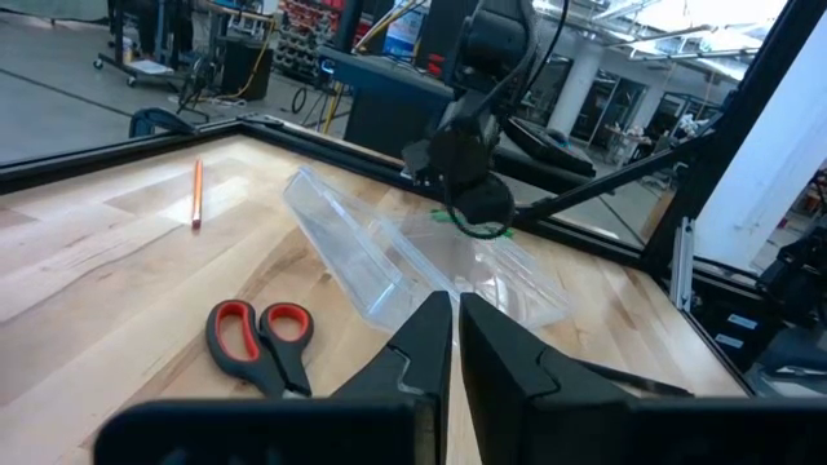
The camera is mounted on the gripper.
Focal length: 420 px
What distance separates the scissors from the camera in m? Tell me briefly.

Estimated at 0.267 meters.

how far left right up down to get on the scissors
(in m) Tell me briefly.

0.103 meters to the left and 0.116 meters down should do it.

